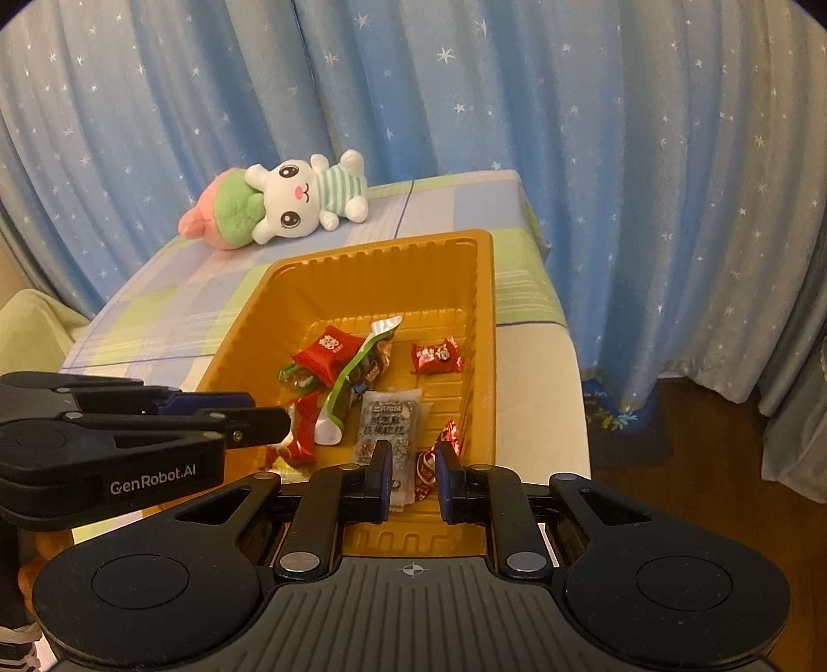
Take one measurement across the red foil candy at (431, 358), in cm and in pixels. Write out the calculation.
Physical size ≈ 3.6 cm
Edge pixels: (412, 362), (459, 353)
Apparent size = √((459 - 412)² + (362 - 353)²) = 48 px
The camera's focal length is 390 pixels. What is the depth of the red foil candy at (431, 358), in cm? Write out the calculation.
Depth = focal length · physical size / apparent size = 390 · 3.6 / 48 = 29.2 cm
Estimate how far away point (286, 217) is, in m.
0.519
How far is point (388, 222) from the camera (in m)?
0.523
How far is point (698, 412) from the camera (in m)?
0.961
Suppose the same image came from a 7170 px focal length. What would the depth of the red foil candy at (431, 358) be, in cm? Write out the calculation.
Depth = focal length · physical size / apparent size = 7170 · 3.6 / 48 = 537.8 cm
